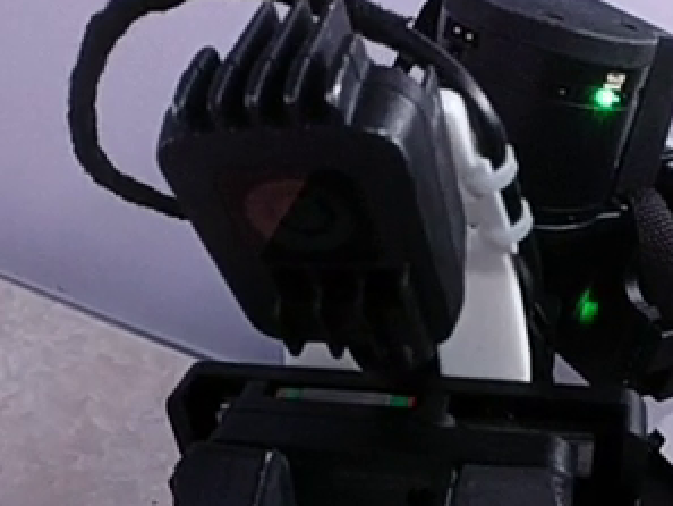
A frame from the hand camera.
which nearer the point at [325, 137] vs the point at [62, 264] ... point at [325, 137]
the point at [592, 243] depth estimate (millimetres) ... 198
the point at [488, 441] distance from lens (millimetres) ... 136
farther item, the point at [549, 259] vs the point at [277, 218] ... point at [549, 259]
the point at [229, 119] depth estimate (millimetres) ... 96
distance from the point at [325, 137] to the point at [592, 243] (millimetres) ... 123
